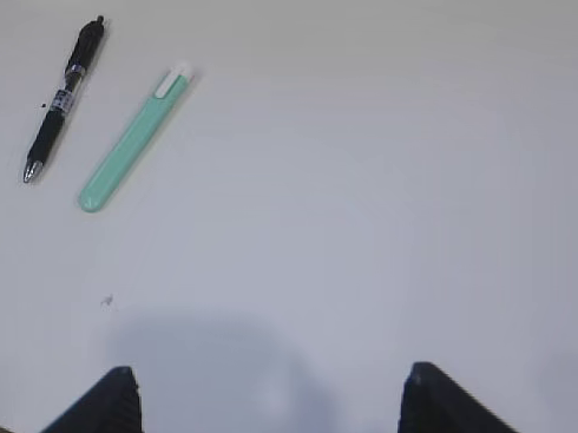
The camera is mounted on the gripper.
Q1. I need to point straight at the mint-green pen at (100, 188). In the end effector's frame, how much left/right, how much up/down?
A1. You'd move 100 millimeters left and 37 millimeters down.

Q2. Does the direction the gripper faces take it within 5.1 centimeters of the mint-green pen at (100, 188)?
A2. No.

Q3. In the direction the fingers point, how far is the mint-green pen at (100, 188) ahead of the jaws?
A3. Still 258 millimeters.

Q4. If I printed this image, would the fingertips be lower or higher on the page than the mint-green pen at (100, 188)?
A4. In the image, the fingertips appear lower than the mint-green pen at (100, 188).

